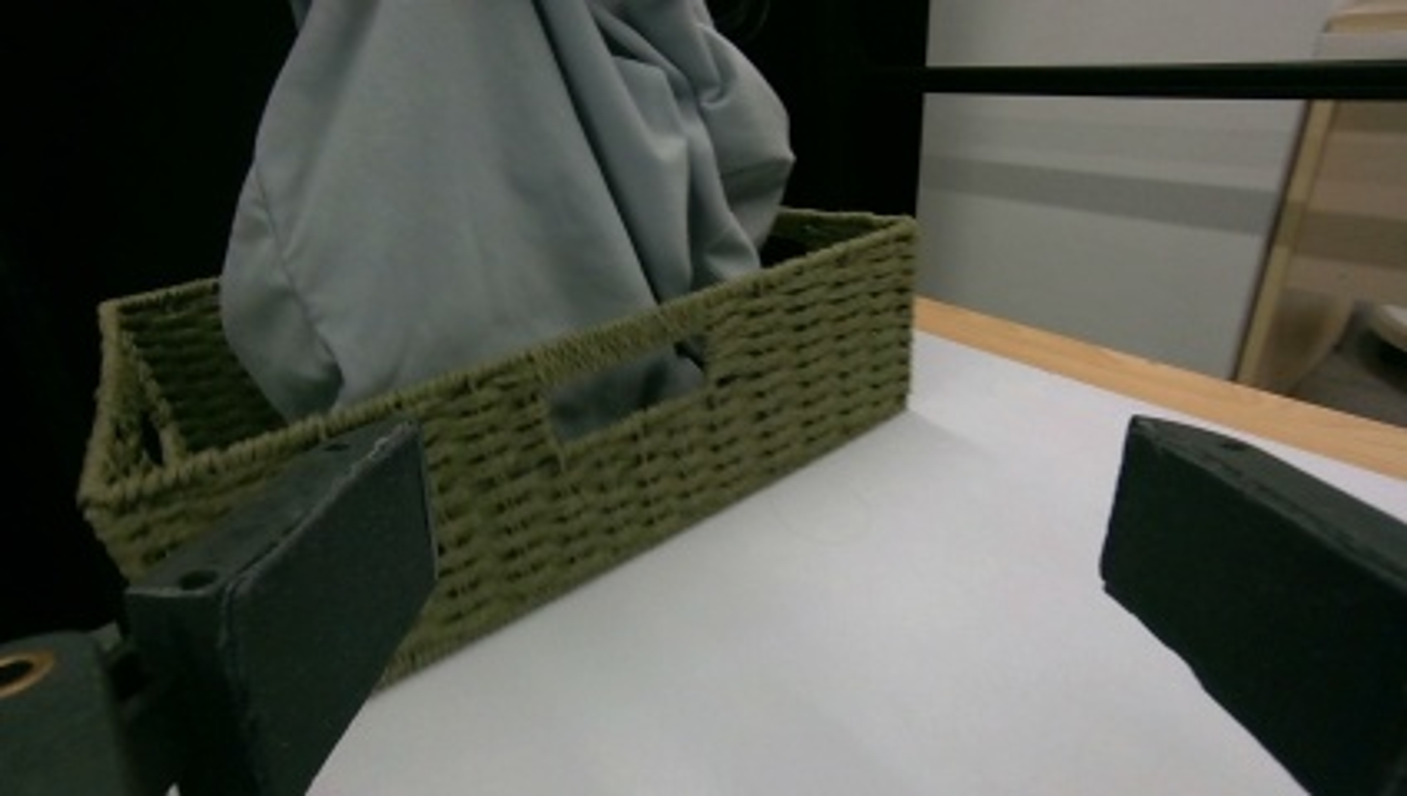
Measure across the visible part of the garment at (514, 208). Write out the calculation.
Real span: about 23.1 cm
Endpoints: (240, 208), (774, 208)
Apparent span = 774 - 240 = 534 px
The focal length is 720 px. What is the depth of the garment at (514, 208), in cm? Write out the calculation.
Depth = focal length * real span / apparent span = 720 * 23.1 / 534 = 31.1 cm
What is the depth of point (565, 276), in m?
0.31
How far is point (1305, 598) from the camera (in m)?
0.07
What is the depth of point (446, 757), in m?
0.27
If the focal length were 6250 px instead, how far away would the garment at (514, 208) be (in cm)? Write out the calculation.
Depth = focal length * real span / apparent span = 6250 * 23.1 / 534 = 270.4 cm
